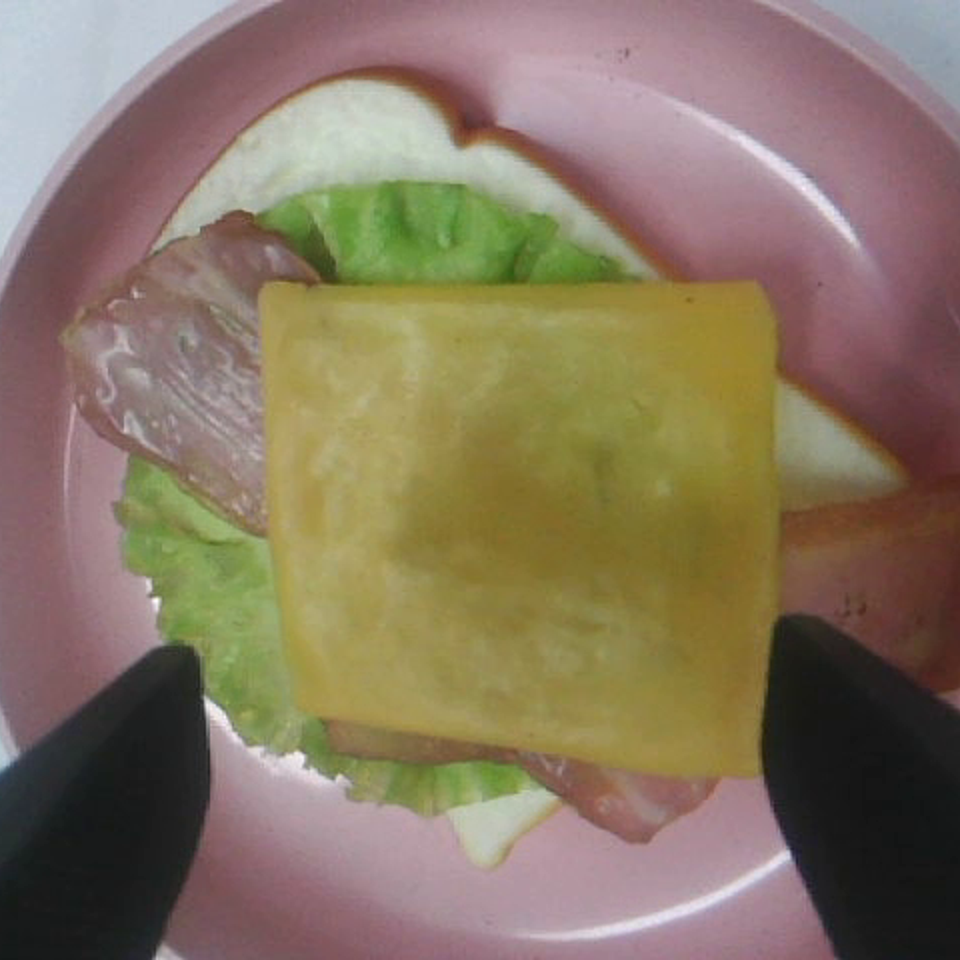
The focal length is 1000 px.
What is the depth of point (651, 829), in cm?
17.0
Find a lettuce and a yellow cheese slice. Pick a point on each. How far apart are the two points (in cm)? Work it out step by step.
Lettuce: pixel (383, 231), depth ≈ 17.1 cm
Yellow cheese slice: pixel (521, 479), depth ≈ 15.9 cm
Offset across the image ≈ 4.8 cm
Depth offset = 17.1 - 15.9 = 1.2 cm
Total distance = sqrt(offset across the image^2 + depth offset^2) = sqrt(4.8^2 + 1.2^2) = 4.9 cm
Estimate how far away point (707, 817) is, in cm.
20.0
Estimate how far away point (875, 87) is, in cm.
15.3
